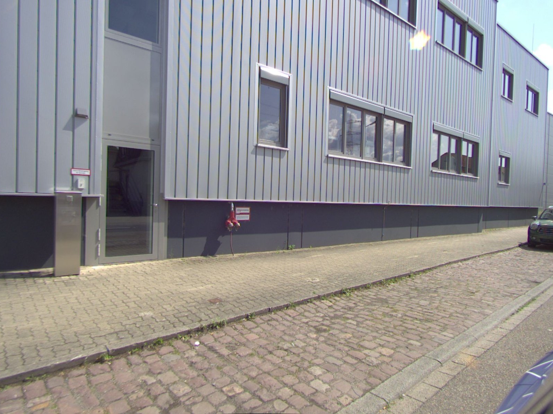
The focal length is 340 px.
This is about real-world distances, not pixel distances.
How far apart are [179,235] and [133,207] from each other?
2.43 meters

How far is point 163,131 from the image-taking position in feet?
22.2

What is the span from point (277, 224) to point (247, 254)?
3.94ft

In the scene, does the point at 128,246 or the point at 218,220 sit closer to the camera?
the point at 218,220

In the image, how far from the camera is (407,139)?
12.5 meters

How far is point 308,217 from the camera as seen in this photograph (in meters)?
9.56

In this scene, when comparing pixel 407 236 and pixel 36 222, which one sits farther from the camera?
pixel 407 236

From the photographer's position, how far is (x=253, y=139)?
8055mm

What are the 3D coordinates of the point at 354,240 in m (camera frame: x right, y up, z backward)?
(2.44, -1.02, -10.88)

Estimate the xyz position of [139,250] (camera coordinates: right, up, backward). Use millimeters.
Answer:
(-3302, -1020, -8156)

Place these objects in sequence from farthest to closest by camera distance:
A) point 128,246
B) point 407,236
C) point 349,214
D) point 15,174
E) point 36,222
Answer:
point 407,236
point 349,214
point 128,246
point 36,222
point 15,174

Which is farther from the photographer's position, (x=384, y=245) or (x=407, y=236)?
(x=407, y=236)

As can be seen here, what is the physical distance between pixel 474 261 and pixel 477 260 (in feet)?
1.14

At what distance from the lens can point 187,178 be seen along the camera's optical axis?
23.1 feet

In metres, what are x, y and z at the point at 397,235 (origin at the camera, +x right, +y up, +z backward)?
(4.27, -0.98, -12.40)

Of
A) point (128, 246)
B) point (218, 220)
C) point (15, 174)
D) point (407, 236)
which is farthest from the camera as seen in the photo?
point (407, 236)

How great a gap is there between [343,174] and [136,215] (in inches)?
231

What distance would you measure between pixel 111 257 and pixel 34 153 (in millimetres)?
2127

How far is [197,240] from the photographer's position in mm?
7401

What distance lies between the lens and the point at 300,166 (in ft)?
29.8

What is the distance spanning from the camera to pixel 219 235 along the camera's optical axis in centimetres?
777

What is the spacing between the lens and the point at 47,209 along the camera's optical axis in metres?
5.55

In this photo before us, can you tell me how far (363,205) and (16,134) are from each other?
9.07 meters
